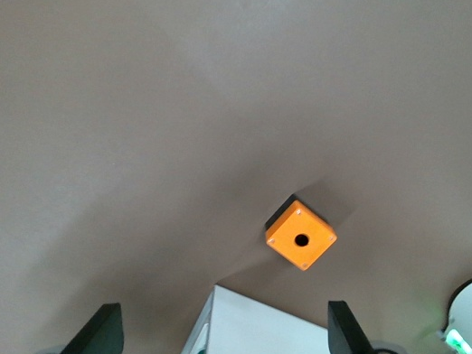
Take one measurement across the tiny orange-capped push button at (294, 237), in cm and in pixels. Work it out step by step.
Physical size: about 7.9 cm
Endpoints: (280, 254), (316, 214)
Size in pixels = sqrt((316 - 280)^2 + (254 - 214)^2) = 54 px
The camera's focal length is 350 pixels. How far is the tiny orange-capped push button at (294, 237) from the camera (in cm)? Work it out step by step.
Depth = focal length * physical size / size in pixels = 350 * 7.9 / 54 = 51.2 cm
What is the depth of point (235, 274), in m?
0.599
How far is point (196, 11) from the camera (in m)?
0.473
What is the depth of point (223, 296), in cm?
57.5
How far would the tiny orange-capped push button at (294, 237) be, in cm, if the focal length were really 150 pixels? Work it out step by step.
Depth = focal length * physical size / size in pixels = 150 * 7.9 / 54 = 21.9 cm
